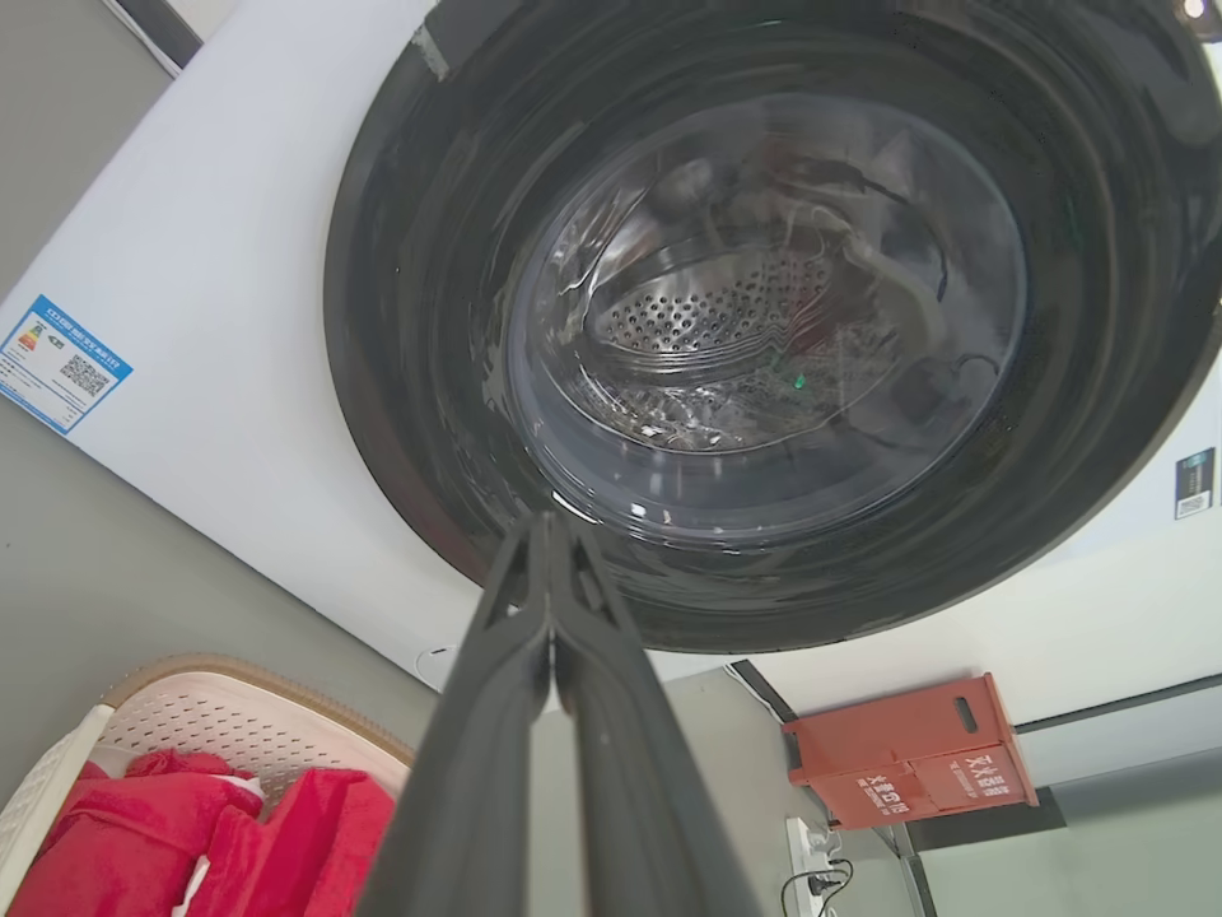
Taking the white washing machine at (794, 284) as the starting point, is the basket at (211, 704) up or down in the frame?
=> Down.
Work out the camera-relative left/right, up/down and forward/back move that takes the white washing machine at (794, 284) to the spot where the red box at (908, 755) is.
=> Right: 54.7 centimeters, then down: 71.5 centimeters, then forward: 80.7 centimeters.
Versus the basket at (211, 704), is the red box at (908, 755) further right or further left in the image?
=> Right.
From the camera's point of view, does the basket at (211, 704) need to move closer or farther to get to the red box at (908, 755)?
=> Farther.
